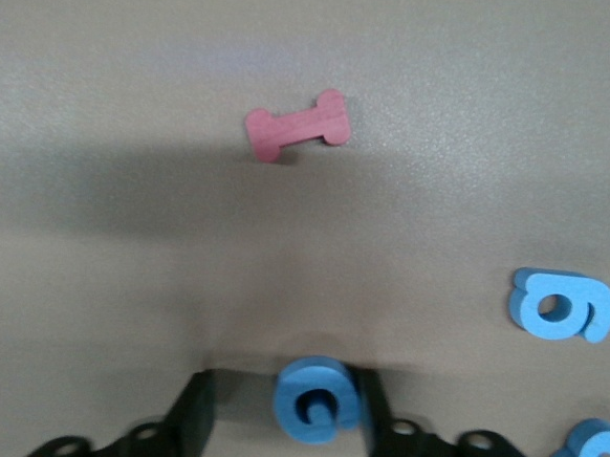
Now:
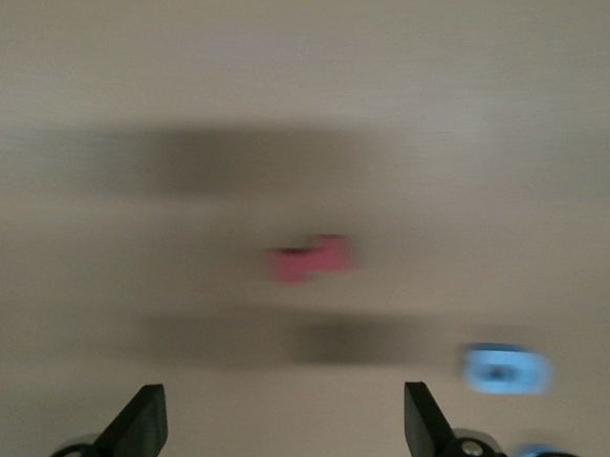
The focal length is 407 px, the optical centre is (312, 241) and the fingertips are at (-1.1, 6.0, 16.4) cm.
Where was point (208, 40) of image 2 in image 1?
out of view
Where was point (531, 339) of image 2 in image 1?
[585, 260]
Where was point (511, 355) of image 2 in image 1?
[561, 281]
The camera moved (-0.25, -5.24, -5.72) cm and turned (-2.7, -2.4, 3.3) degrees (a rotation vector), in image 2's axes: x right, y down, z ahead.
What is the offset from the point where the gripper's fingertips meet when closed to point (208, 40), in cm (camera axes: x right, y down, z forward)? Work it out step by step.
Match in image 1: out of view, so can't triangulate
Depth: about 17.4 cm
Right of the camera = (x - centre x) * depth / focal length = (208 - 312) * 17.4 / 407 = -4.4 cm
Down from the camera = (y - centre y) * depth / focal length = (40 - 241) * 17.4 / 407 = -8.6 cm
From the fingertips = (right, down, depth) - fingertips = (-4.4, -8.6, 17.4) - (-1.1, 6.0, 16.4) = (-3.3, -14.6, 1.0) cm
Would closing now pinch that exact spot? no
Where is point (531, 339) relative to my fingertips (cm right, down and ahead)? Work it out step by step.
Match in image 1: (585, 260)
Lens distortion: small
Without the rotation = (585, 260) rotated by (2.7, 2.4, -3.3) degrees = (610, 224)
Disparity in y = 224 - 339 = -115 px
Pixels from centre = 224 - 241 = -17 px
Depth = (focal length * move down - pixels from centre * move ahead) / disparity = (407 * (-5.24) - (-17) * (-5.72)) / (-115) = (-2132.68 - 97.24) / (-115) = -2229.92 / (-115) = 19.4 cm
Right of the camera: about 10.6 cm
Down from the camera: about 4.7 cm
From the fingertips = (right, down, depth) - fingertips = (10.6, 4.7, 19.4) - (-1.1, 6.0, 16.4) = (11.7, -1.3, 3.0) cm
Would closing now pinch that exact spot? no
